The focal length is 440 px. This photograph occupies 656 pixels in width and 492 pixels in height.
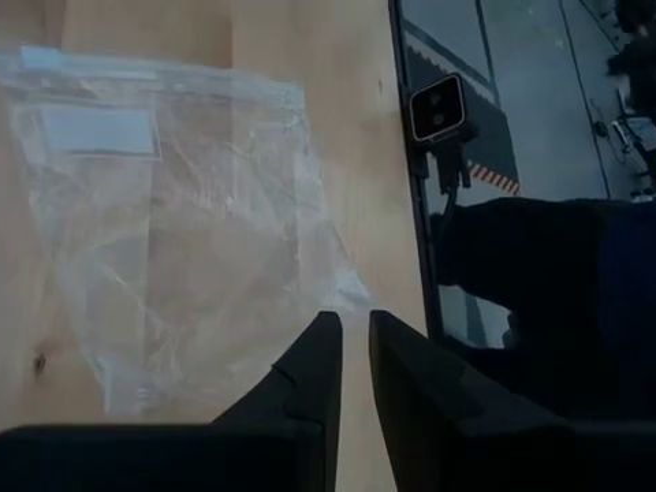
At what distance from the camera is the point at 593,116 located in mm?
3773

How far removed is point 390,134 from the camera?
34.8cm

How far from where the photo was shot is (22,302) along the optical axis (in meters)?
0.16

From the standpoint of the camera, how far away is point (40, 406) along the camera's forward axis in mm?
154

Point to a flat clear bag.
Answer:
[178,234]

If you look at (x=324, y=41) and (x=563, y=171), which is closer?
(x=324, y=41)

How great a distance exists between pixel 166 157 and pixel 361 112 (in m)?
0.17

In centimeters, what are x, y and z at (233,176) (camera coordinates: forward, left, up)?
(23.5, 5.1, 3.7)

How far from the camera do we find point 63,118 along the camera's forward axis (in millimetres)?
182

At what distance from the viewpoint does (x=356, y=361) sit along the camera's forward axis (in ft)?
0.87

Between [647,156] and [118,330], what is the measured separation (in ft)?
15.83

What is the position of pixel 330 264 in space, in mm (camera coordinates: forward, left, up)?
(270, -1, -11)

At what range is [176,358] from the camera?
19.2cm

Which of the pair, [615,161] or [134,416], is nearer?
[134,416]

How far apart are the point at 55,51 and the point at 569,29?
466.4 centimetres

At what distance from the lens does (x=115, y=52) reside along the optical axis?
0.674 feet

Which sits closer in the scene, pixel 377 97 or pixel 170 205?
pixel 170 205

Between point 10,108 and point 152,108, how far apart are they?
0.06 metres
